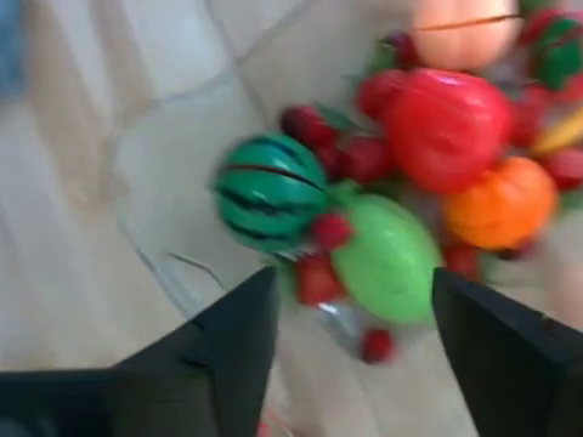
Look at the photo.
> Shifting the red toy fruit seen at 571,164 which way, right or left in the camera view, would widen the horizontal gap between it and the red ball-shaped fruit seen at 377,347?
right
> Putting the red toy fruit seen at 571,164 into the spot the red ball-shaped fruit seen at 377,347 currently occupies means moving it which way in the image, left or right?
left
